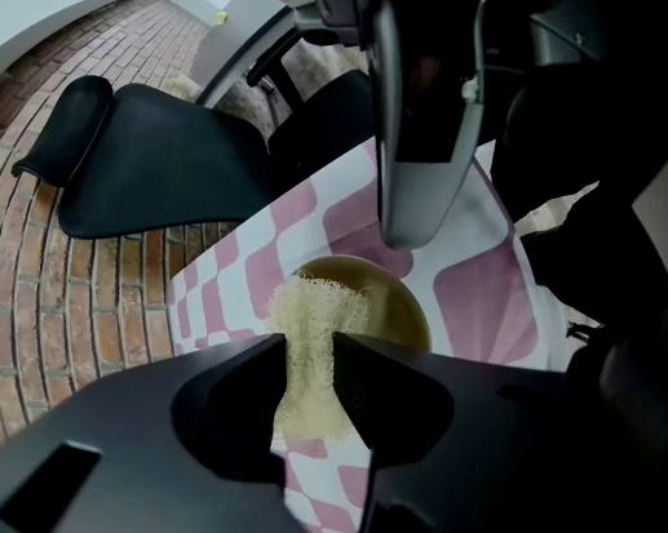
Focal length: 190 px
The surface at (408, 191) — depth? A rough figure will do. Looks like 7 centimetres.
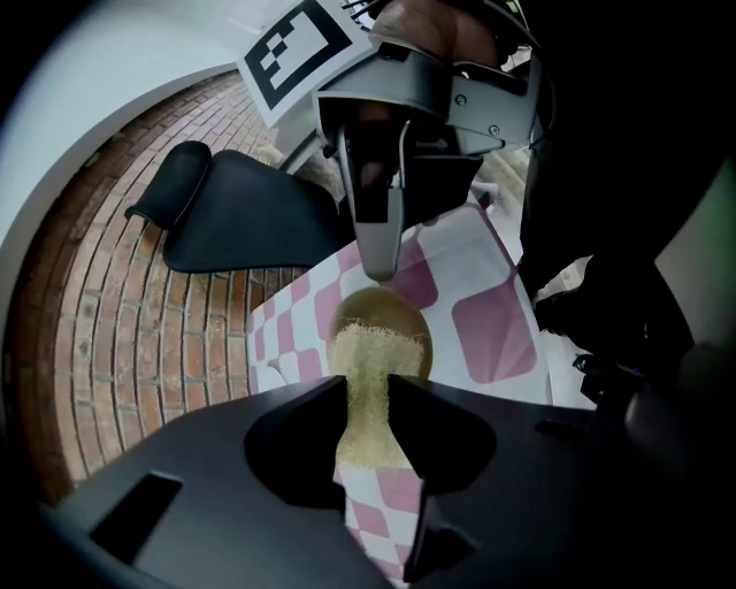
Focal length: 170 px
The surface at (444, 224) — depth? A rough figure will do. Looks like 20 centimetres.
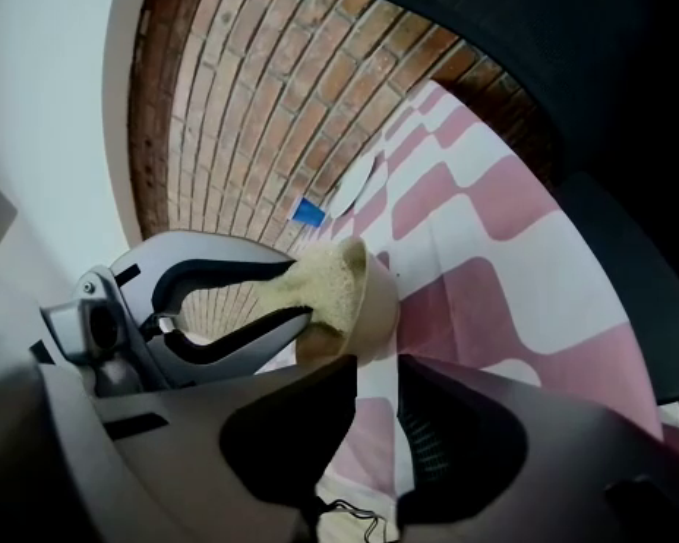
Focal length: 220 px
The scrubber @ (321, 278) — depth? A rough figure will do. Looks like 15 centimetres.
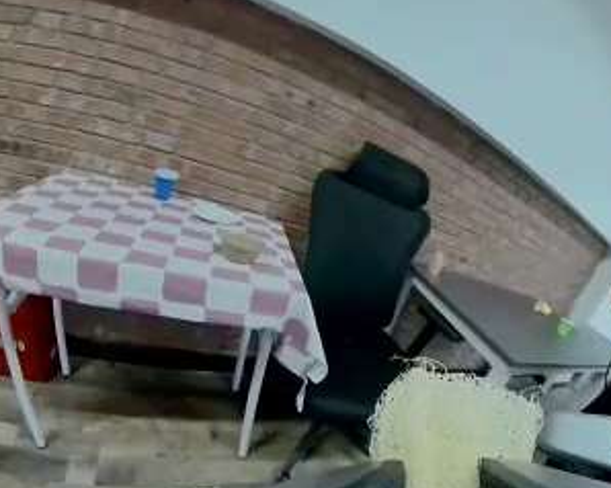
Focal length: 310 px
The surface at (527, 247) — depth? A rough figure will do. Looks like 165 centimetres.
